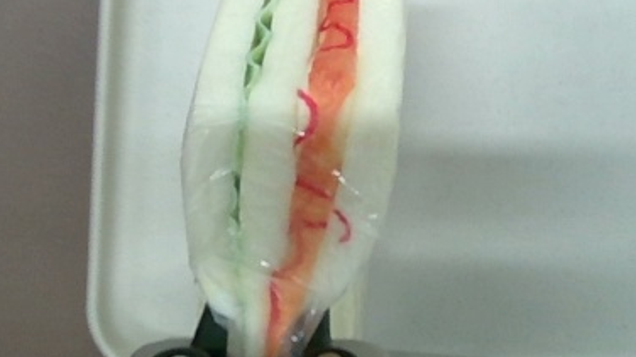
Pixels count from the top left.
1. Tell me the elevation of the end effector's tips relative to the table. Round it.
0.11 metres
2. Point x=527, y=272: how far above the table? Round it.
0.00 metres
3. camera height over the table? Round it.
0.27 metres
